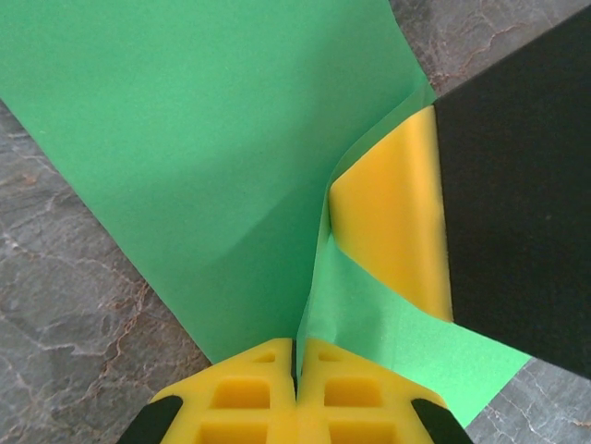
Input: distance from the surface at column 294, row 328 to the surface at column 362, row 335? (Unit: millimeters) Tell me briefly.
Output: Straight line: 20 millimetres.
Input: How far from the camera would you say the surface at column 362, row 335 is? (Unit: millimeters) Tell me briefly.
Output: Approximately 100 millimetres.
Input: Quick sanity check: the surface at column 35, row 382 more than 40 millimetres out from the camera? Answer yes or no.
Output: yes
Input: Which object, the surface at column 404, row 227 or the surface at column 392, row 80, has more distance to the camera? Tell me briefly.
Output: The surface at column 392, row 80.
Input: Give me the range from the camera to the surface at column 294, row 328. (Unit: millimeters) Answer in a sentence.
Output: It's 95 millimetres away.
